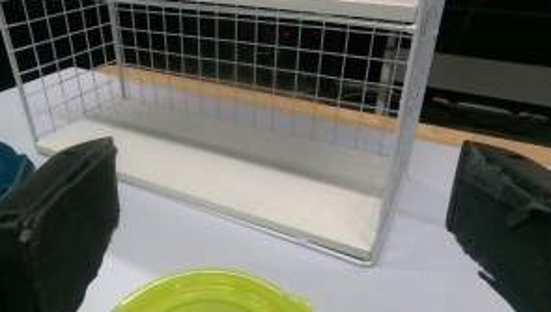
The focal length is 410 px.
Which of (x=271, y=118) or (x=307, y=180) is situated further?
(x=271, y=118)

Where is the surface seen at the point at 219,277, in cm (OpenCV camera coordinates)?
(-3.3, 6.9, 23.3)

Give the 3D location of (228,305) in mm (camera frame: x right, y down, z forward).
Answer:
(-26, 80, 220)

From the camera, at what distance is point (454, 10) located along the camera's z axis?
74.55 inches

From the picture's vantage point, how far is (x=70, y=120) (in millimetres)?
523

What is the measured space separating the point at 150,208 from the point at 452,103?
6.792 feet

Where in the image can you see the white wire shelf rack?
[221, 86]

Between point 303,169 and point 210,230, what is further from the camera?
point 303,169

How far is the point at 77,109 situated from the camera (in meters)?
0.561

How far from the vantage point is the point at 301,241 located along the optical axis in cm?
34.5

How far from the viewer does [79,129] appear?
1.592 ft

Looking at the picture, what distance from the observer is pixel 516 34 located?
1.840 metres

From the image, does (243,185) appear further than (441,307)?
Yes

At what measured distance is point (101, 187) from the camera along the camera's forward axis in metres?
0.084

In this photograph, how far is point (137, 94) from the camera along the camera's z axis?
60.8 cm

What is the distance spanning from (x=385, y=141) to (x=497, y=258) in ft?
1.419

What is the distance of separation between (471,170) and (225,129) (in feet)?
1.384

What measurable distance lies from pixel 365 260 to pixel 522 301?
0.858ft
